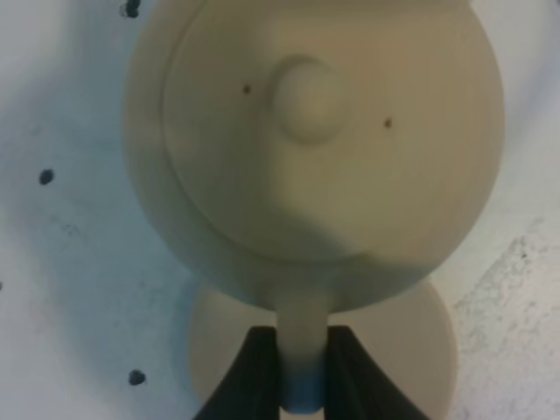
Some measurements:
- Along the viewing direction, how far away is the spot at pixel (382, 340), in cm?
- It's roughly 20.7 centimetres from the lens.
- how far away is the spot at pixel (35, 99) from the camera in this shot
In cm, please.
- That's 22.8 centimetres.
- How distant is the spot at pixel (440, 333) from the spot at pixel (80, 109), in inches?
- The distance is about 6.8 inches.
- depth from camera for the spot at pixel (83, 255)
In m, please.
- About 0.234 metres.
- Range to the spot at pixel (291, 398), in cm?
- I'd estimate 10.6 centimetres.
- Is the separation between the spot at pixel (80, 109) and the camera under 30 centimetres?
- Yes
